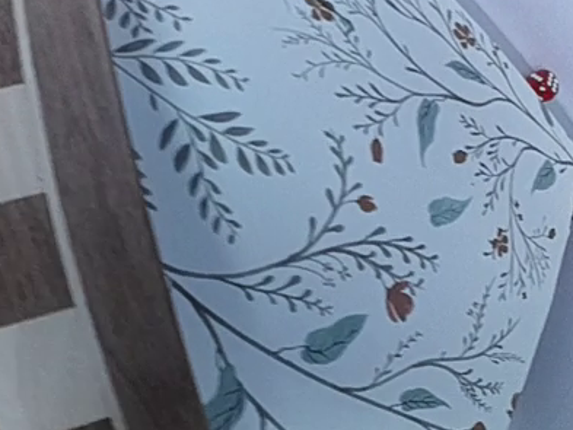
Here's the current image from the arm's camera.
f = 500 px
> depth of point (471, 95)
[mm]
239
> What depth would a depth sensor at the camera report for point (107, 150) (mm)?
126
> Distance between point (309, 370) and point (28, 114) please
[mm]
127
